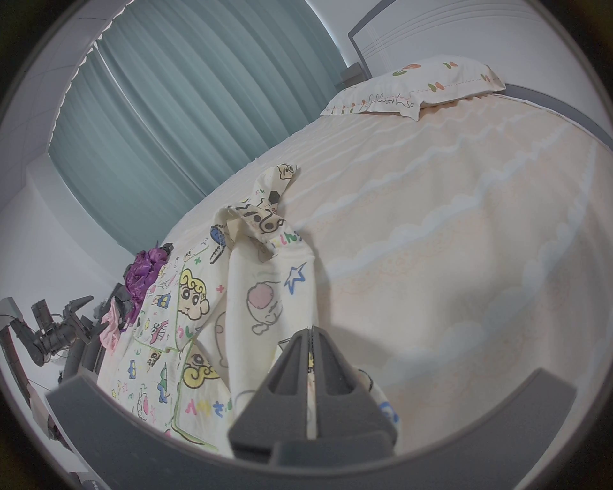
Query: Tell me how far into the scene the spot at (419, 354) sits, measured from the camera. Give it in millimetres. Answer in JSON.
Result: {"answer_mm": 61}
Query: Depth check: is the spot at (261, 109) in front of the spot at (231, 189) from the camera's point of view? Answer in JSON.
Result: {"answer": false}
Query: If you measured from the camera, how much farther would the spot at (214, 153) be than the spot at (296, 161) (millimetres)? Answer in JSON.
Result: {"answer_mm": 804}
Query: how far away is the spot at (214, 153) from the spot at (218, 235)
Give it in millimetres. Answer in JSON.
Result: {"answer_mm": 1503}
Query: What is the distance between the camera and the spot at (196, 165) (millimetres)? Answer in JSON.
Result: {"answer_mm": 1213}
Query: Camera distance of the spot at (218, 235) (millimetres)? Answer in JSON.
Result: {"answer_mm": 117}
